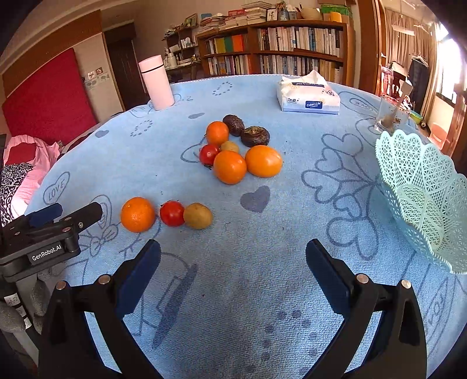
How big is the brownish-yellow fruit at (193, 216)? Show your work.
Physical size ≈ 2.8 cm
Edges: (183, 216), (212, 216)
Size in the image = 212 - 183 = 29 px
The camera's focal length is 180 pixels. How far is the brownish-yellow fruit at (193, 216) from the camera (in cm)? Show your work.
Distance from the camera = focal length * physical size / size in the image = 180 * 2.8 / 29 = 17.4 cm
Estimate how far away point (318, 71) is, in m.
0.967
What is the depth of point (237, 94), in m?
0.412
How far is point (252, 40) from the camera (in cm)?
113.2
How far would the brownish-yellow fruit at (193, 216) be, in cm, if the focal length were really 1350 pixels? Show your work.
Distance from the camera = focal length * physical size / size in the image = 1350 * 2.8 / 29 = 130.3 cm
